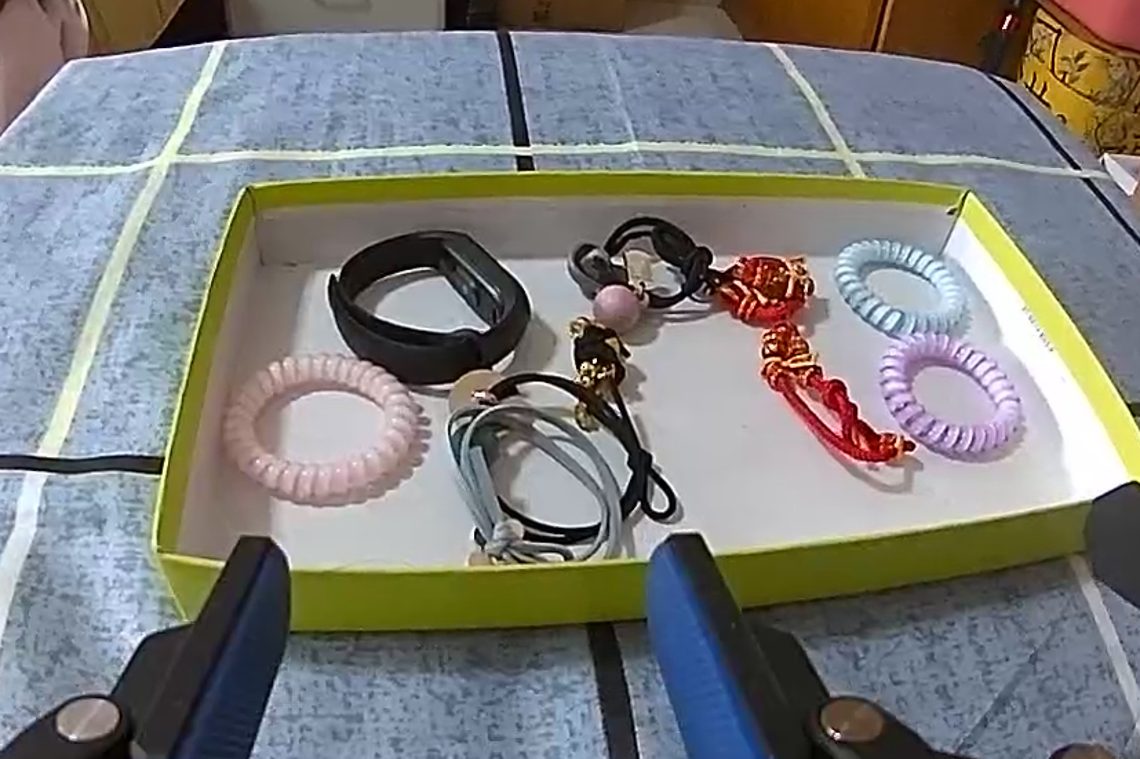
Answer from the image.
Which thirds line would the purple coil have to cross the centre of the frame to reach: right or left? -> left
After releasing the pink bead located at (618,305), which way in the camera image should the wrist move to get to the black wristband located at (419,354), left or right? -> left
If this shot were displayed unmirrored, unlike a selfie preview, is the pink bead located at (618,305) on the left or right of the black wristband? -> right
